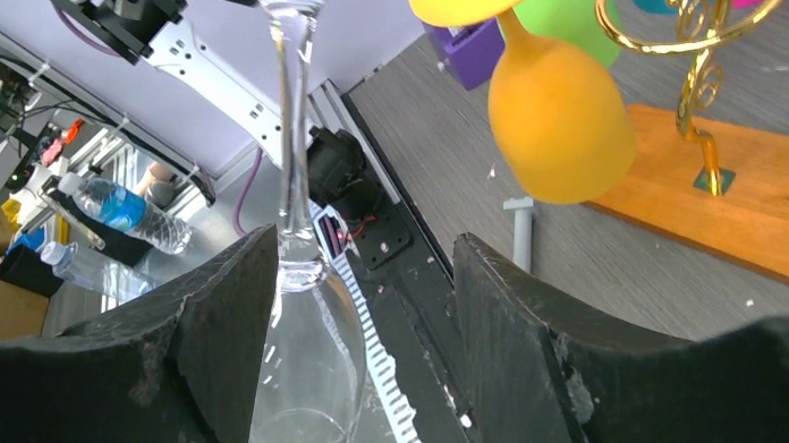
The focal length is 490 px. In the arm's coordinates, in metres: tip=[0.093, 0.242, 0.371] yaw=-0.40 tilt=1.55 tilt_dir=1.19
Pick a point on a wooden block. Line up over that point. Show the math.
Wooden block: pixel (773, 226)
Going straight down, the gripper lands at: (608, 440)
Gap right in the image ≈ 0.168 m
Gap up in the image ≈ 0.136 m
Image right, in the arm's axes = (cos(yaw), sin(yaw)) = (cos(-0.40), sin(-0.40)) = (0.921, -0.389)
Image up, in the arm's axes = (-sin(yaw), cos(yaw)) = (0.389, 0.921)
Move = gap right × image right + gap up × image up = 0.168 × (0.921, -0.389) + 0.136 × (0.389, 0.921) = (0.208, 0.060) m
Target = tip + move = (0.093, 0.242) + (0.208, 0.060) = (0.301, 0.302) m
Distance to move = √(0.208² + 0.060²) = 0.216 m
Lined up before moving (within 0.02 m)? 0.216 ≥ 0.02, so no
